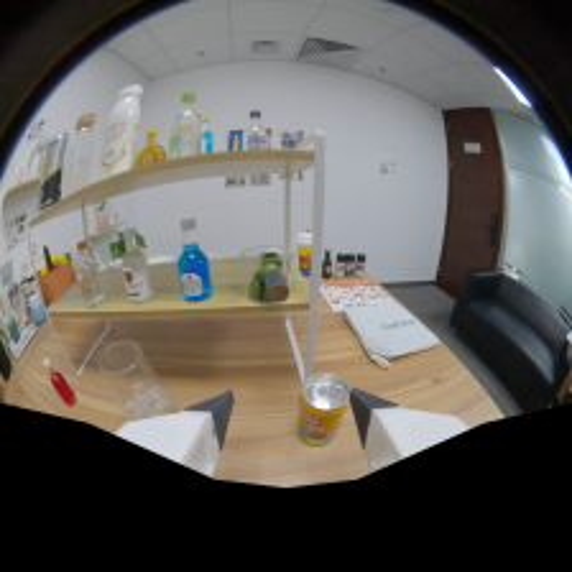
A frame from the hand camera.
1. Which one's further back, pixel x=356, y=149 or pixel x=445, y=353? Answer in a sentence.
Pixel x=356, y=149 is more distant.
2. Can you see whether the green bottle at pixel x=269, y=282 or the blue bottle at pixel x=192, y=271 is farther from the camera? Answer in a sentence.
The blue bottle is further.
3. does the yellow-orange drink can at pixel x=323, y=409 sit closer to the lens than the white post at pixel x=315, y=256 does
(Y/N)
Y
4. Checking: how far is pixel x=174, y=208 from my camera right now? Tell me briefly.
1.790 m.
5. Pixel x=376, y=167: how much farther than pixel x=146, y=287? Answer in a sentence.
My estimate is 1.662 m.
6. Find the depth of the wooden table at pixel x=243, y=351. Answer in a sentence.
The wooden table at pixel x=243, y=351 sits about 0.414 m away.
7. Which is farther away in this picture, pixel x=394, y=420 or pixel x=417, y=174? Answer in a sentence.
Pixel x=417, y=174 is the farther one.
